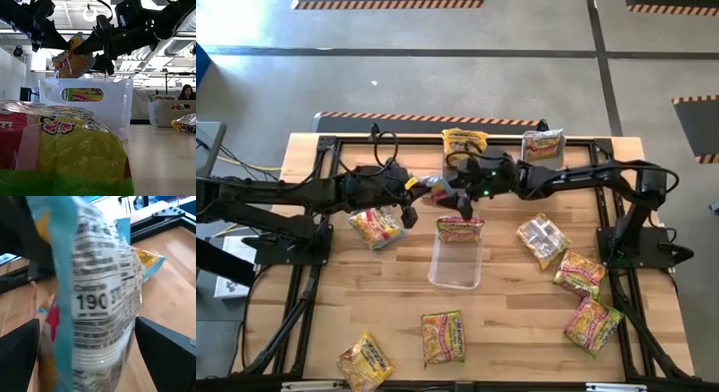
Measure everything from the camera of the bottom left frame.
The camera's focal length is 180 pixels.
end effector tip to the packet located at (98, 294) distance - 5.0 centimetres
